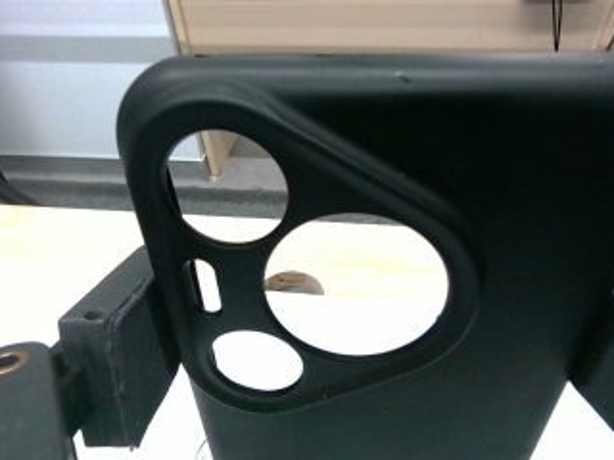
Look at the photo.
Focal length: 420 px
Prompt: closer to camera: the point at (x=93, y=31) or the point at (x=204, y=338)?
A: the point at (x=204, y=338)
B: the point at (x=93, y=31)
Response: A

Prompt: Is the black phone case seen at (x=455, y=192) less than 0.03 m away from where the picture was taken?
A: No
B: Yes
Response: A

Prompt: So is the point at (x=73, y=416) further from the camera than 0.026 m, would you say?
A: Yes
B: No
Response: A

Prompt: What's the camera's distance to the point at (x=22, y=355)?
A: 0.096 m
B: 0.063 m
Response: B

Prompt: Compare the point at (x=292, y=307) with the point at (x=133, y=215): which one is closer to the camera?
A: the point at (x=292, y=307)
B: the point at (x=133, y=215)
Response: A

